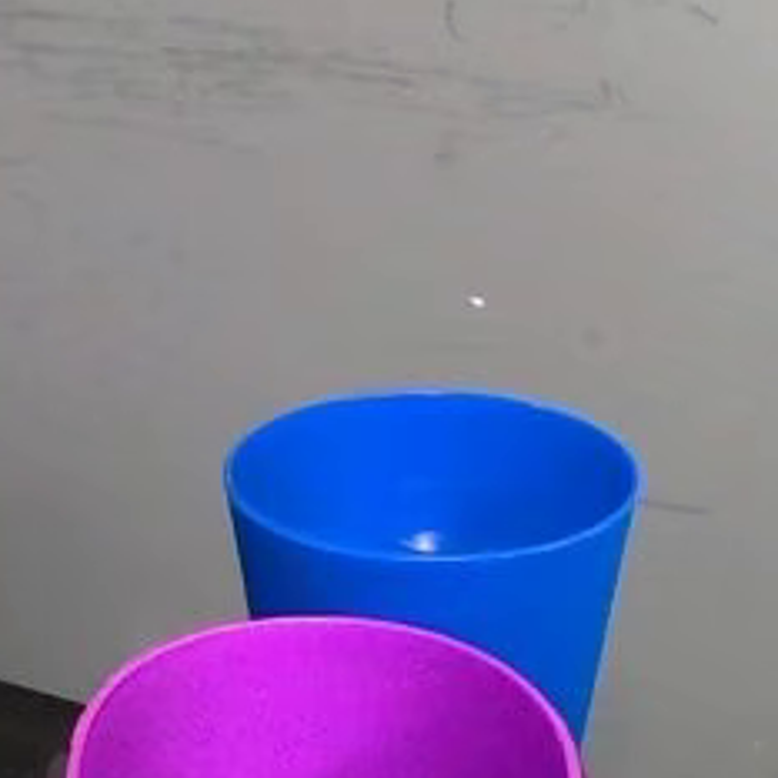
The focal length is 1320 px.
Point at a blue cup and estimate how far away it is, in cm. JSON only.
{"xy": [469, 515], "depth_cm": 22.8}
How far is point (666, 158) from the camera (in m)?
0.53
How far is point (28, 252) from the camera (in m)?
0.71
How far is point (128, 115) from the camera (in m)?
0.65
